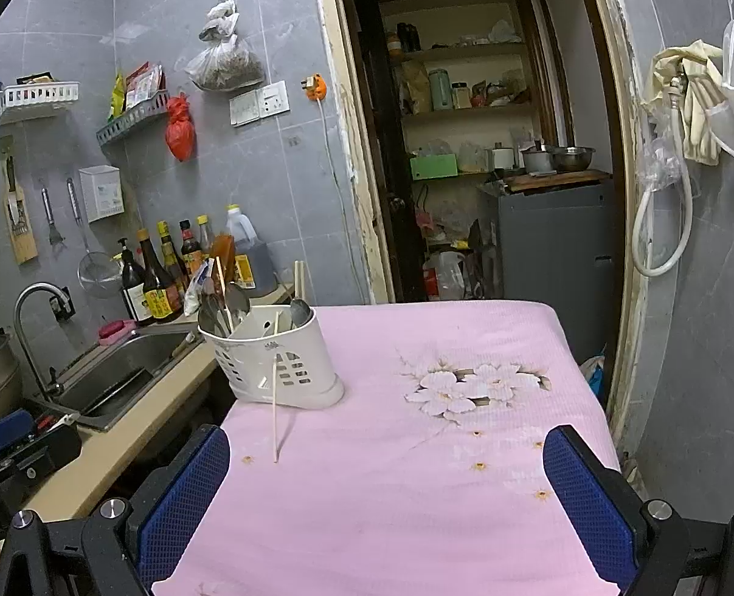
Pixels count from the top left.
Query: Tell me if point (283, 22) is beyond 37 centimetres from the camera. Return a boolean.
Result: True
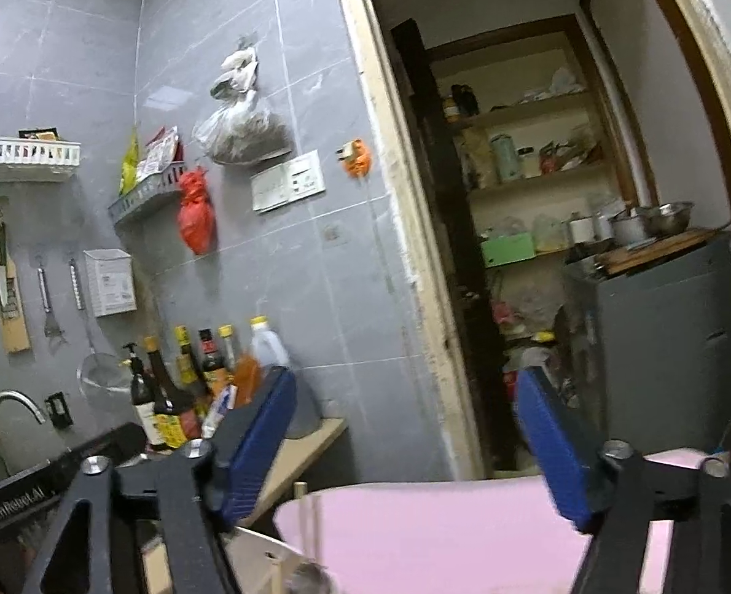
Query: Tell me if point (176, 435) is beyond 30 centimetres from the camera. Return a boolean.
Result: True
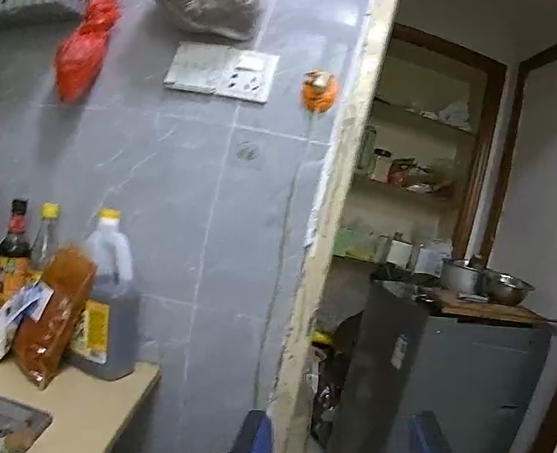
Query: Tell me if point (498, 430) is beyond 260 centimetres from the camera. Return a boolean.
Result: False
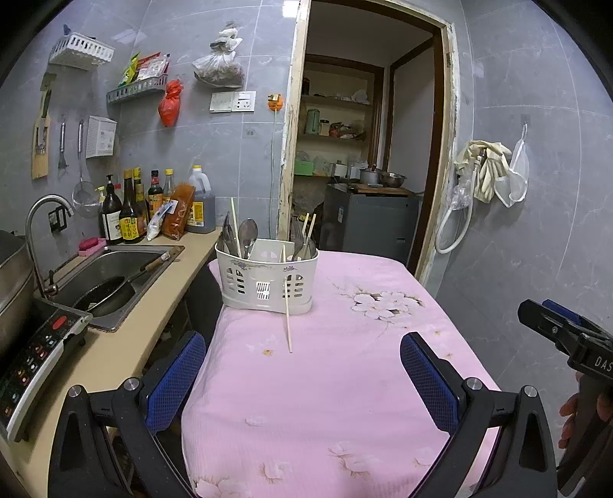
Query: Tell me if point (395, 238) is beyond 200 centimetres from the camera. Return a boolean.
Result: False
